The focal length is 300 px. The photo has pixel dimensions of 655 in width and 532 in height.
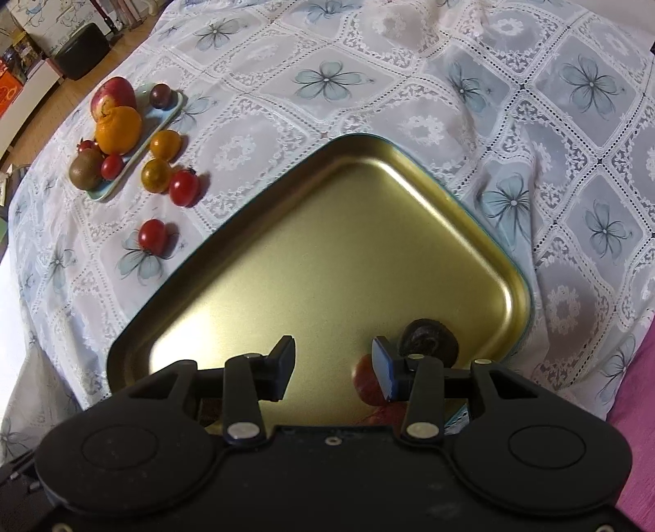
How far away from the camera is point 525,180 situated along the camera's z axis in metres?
0.221

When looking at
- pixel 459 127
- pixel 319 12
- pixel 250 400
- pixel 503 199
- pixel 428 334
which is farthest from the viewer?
pixel 319 12

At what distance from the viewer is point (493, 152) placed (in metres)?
0.262

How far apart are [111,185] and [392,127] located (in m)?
0.347

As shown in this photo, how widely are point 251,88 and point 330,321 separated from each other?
0.275m

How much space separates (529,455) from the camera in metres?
0.042

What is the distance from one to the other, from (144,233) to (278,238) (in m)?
0.131

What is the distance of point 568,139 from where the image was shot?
246mm

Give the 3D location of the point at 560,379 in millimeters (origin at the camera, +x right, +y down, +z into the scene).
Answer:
(202, 100, 206)

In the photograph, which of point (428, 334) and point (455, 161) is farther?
point (455, 161)

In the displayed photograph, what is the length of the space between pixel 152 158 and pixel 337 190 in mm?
240

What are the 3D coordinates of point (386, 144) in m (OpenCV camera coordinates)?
(0.039, -0.095, 0.219)

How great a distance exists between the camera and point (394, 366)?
0.097 metres

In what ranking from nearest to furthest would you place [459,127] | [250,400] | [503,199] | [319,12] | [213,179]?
[250,400], [503,199], [459,127], [213,179], [319,12]

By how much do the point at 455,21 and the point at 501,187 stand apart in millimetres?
248

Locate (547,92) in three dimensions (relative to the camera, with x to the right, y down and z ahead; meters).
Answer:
(0.235, -0.195, 0.234)

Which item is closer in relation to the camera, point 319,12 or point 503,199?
point 503,199

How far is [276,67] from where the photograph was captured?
0.994 feet

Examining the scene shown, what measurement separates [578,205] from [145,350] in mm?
447

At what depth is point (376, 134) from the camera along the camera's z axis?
0.241 metres

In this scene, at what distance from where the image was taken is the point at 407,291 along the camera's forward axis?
21.9cm

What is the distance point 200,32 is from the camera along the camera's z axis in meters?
0.329

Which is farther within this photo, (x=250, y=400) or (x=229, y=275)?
(x=229, y=275)
